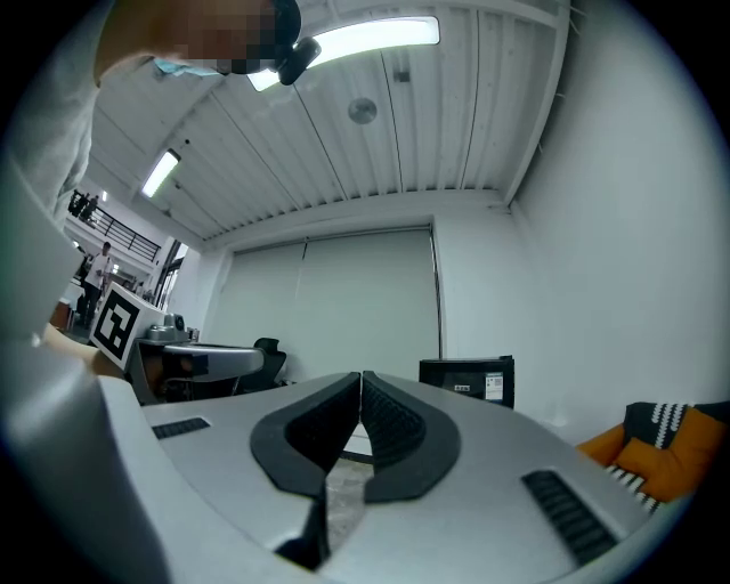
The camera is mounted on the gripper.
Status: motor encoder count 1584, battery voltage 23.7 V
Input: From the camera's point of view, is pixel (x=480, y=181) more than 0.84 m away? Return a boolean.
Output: True
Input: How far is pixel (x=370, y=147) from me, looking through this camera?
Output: 1.40 m.
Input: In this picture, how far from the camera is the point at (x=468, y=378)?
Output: 0.58 m.
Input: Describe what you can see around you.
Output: I'm in a bright room with white walls, a ribbed white ceiling and a large pale blind straight ahead, with my closed gripper in the foreground. A person leans in at the upper left, and behind them is a more open area with a railing and people in the distance. A black box-like object is near the blind, and orange and dark patterned fabric is on the right.
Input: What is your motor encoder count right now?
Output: My motor encoder count is 1584.
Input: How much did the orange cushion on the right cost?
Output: Can't tell from a photo.
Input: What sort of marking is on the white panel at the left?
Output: A black-and-white square fiducial marker.
